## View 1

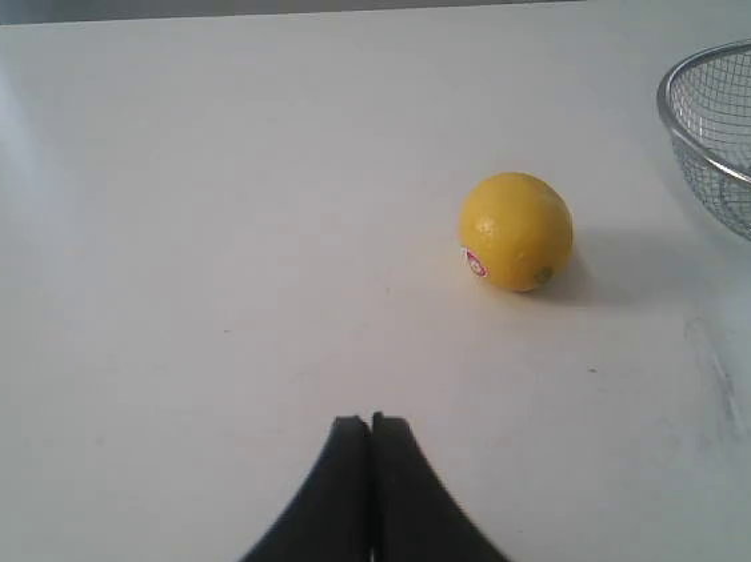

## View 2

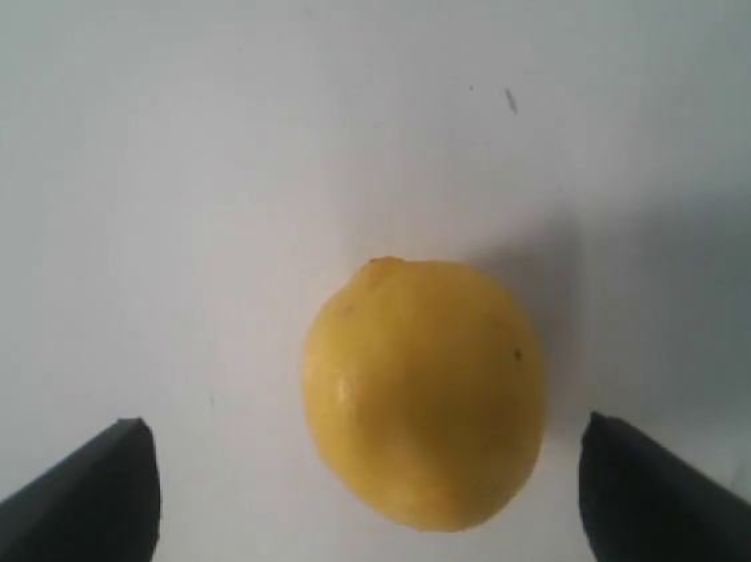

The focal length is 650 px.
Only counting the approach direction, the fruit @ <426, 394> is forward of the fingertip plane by 17 millimetres.
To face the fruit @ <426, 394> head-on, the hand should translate 12 millimetres right and 5 millimetres up.
